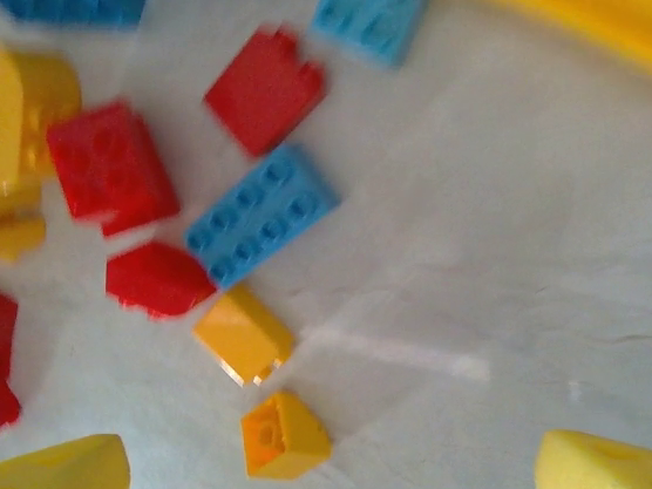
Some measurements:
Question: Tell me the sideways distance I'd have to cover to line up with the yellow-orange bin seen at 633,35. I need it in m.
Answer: 0.081 metres to the right

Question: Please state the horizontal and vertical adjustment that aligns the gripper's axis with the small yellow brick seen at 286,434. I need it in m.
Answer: 0.019 metres to the left / 0.087 metres down

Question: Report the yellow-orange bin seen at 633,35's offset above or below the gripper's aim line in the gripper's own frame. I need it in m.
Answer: 0.078 metres up

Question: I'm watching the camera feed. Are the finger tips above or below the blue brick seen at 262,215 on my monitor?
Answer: below

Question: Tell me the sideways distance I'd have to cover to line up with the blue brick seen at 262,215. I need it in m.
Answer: 0.027 metres to the left

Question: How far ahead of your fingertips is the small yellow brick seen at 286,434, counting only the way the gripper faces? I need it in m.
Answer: 0.095 metres

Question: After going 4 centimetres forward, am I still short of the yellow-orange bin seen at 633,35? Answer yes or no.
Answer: yes

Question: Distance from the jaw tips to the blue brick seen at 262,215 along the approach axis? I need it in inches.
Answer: 4.4 inches

